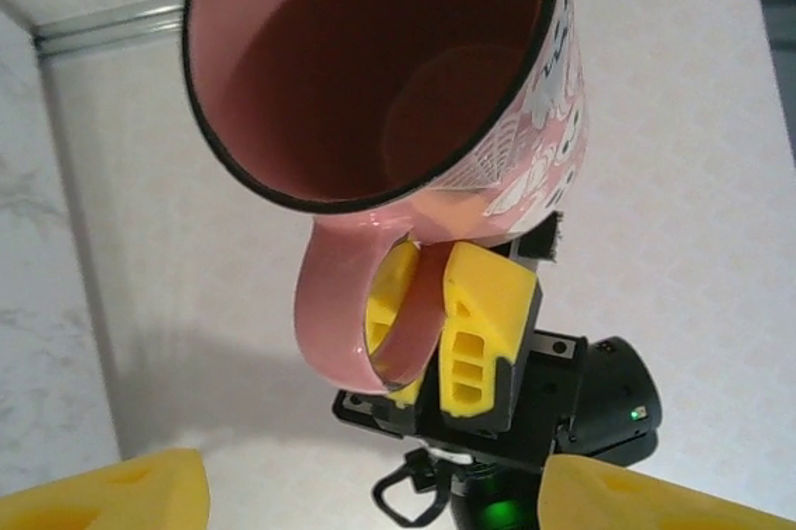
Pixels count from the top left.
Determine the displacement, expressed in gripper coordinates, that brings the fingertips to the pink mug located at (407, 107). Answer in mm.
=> 10 millimetres right, 38 millimetres up and 144 millimetres forward.
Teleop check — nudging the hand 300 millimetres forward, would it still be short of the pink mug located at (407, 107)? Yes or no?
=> No.
